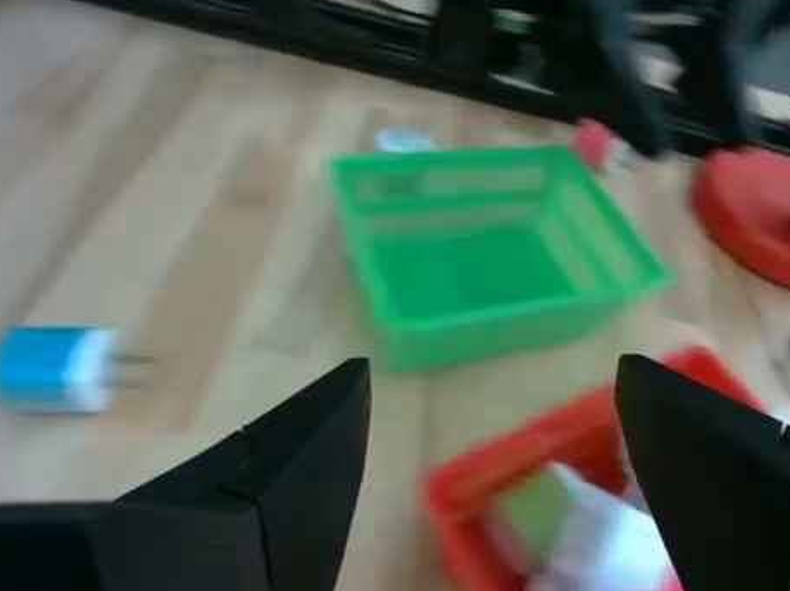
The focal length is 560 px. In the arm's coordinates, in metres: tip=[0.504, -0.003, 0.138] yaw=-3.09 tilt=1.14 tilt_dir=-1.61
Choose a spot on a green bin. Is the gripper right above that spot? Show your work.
Green bin: at (483, 254)
Spot straight below the gripper: below the picture
Offset right in the picture: about 0.030 m
Offset up in the picture: about 0.194 m
Picture right, in the arm's axes = (cos(yaw), sin(yaw)) = (cos(-3.09), sin(-3.09)) = (-0.999, -0.052)
Picture up, in the arm's axes = (-sin(yaw), cos(yaw)) = (0.052, -0.999)
Move = offset right * picture right + offset up * picture up = 0.030 * (-0.999, -0.052) + 0.194 * (0.052, -0.999) = (-0.020, -0.195) m
Goal = tip + move = (0.504, -0.003) + (-0.020, -0.195) = (0.484, -0.198) m
Length of the move = sqrt((-0.020)^2 + (-0.195)^2) = 0.196 m
Lined up (within 0.02 m)? 0.196 >= 0.02, so no
